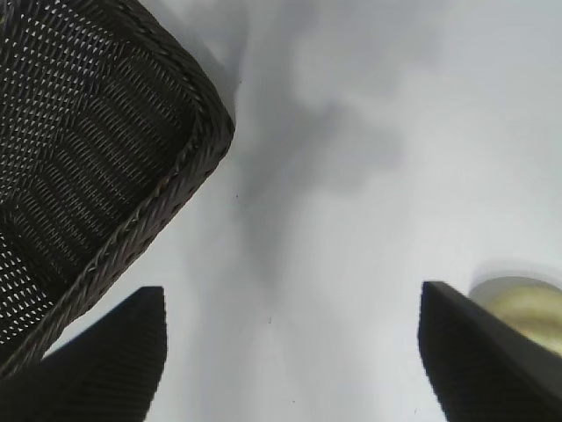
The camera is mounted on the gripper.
Operator: checking depth order, the pastry at (524, 302) or the spot at pixel (242, 105) nearer the camera? Answer in a sentence.
Robot: Of the pastry at (524, 302) and the spot at pixel (242, 105), the camera is closer to the pastry at (524, 302).
Operator: closest to cam between the spot at pixel (450, 353) and the spot at pixel (75, 92)? Answer in a sentence.
Robot: For the spot at pixel (450, 353) versus the spot at pixel (75, 92), closer to the camera is the spot at pixel (450, 353).
Operator: camera distance: the spot at pixel (42, 232) less than the spot at pixel (356, 35)?
Robot: No
Operator: From this vantage point, how far off is the spot at pixel (305, 226)? Use inches. Answer in a sentence.
Robot: The photo places the spot at pixel (305, 226) at a depth of 12.6 in.
Operator: Now find how far the spot at pixel (228, 221) is from the spot at pixel (450, 353). Use inches. Answer in a sentence.
Robot: Measured point to point, the spot at pixel (450, 353) and the spot at pixel (228, 221) are 9.9 in apart.
